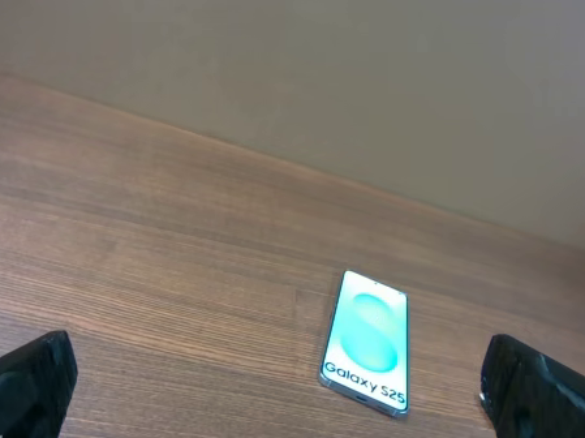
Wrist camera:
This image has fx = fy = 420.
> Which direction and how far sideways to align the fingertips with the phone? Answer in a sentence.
It's 6.3 cm to the right.
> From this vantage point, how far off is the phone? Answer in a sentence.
I'd say 33.3 cm.
